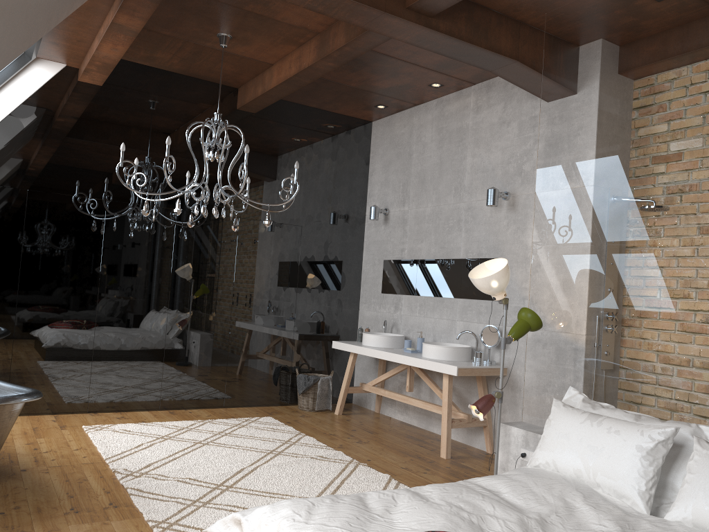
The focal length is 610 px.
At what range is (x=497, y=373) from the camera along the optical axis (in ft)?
16.9

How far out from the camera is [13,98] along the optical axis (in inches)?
211

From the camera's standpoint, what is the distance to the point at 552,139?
421 cm

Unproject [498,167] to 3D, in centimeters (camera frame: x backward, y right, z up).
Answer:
(-551, 130, 88)

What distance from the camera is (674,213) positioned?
3424 millimetres

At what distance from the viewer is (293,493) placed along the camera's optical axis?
3855 millimetres

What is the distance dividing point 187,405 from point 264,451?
171 centimetres

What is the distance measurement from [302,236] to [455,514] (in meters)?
4.68

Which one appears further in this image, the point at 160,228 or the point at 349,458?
the point at 160,228

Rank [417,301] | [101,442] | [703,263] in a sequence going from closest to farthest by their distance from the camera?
[703,263]
[101,442]
[417,301]

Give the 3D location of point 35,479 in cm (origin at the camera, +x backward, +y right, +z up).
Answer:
(-380, -197, -132)

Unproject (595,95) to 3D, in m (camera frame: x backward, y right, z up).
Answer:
(-3.94, 1.54, 1.09)

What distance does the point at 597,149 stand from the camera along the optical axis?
389 centimetres

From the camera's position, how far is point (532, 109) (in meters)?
5.22

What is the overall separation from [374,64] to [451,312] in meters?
2.41

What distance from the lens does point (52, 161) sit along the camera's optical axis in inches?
219

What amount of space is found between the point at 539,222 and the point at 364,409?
3.49 metres

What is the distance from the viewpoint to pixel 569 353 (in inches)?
155

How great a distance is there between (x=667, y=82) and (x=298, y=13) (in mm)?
2627

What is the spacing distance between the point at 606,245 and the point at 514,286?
149 centimetres

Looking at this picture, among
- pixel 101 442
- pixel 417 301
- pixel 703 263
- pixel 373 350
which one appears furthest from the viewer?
pixel 417 301

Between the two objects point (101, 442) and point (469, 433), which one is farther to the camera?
point (469, 433)
